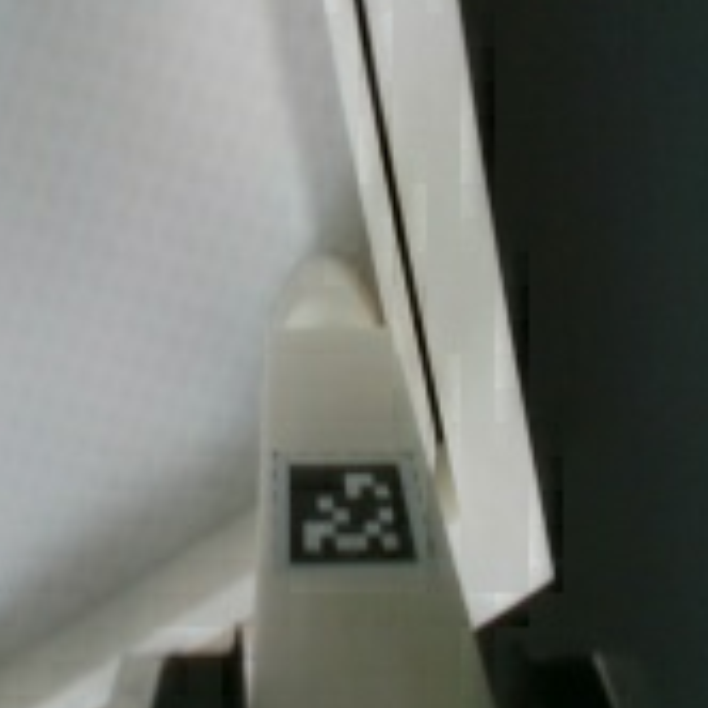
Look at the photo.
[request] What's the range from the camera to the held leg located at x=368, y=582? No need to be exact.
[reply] The held leg located at x=368, y=582 sits about 94 millimeters away.
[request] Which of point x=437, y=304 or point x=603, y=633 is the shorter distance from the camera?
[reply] The closer one is point x=437, y=304.
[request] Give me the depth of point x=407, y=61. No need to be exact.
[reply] It's about 158 millimeters away.
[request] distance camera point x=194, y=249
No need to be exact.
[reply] The camera is 192 millimeters from point x=194, y=249.
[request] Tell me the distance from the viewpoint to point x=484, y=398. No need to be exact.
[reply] 174 millimeters from the camera.
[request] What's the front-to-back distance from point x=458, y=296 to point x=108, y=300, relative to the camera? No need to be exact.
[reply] Estimated 25 millimeters.
